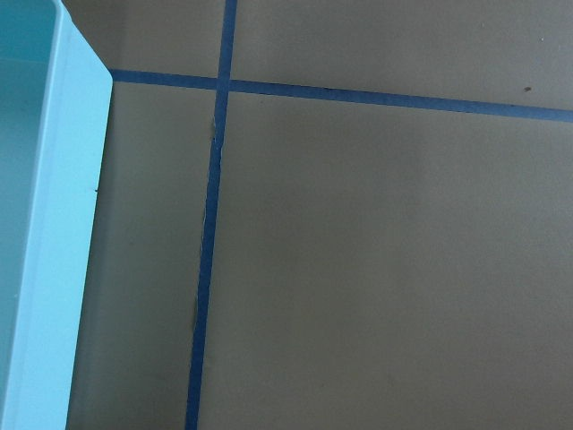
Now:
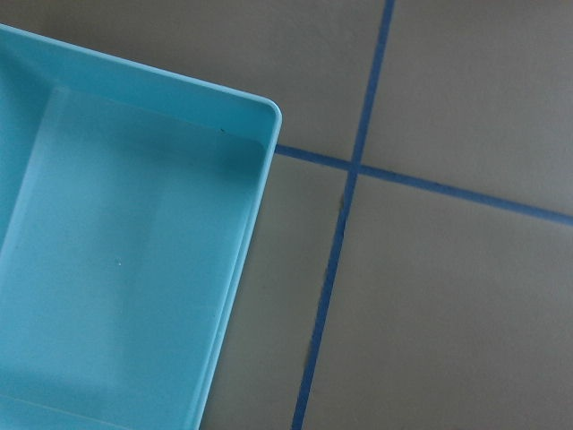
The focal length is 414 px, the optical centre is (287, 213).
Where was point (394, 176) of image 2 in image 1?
[273, 87]
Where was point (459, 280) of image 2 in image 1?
[369, 201]
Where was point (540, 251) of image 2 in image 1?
[465, 151]
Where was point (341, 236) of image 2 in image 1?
[218, 168]
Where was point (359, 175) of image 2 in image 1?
[230, 92]
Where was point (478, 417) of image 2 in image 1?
[413, 361]
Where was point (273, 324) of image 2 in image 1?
[149, 285]
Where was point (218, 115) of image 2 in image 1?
[26, 37]
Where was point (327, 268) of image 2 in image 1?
[205, 209]
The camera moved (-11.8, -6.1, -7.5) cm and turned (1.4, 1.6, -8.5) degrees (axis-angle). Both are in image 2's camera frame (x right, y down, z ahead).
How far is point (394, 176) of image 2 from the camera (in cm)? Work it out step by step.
Match in image 1: (273, 87)
Lens distortion: small
Without the rotation = (273, 87) rotated by (-1.4, -1.6, 8.5) degrees = (280, 96)
Disparity in x = 280 - 394 = -114 px
Pixels from centre = 280 - 287 = -7 px
Depth = (focal length × move right - pixels from centre × move ahead) / disparity = (414 × (-11.8) - (-7) × (-7.5)) / (-114) = (-4885.2 - 52.5) / (-114) = -4937.7 / (-114) = 43.3 cm
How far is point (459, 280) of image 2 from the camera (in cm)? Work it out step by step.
Match in image 1: (369, 201)
Lens distortion: small
Without the rotation = (369, 201) rotated by (-1.4, -1.6, 8.5) degrees = (357, 222)
Disparity in x = 357 - 459 = -102 px
Pixels from centre = 357 - 287 = 70 px
Depth = (focal length × move right - pixels from centre × move ahead) / disparity = (414 × (-11.8) - 70 × (-7.5)) / (-102) = (-4885.2 - (-525)) / (-102) = -4360.2 / (-102) = 42.7 cm
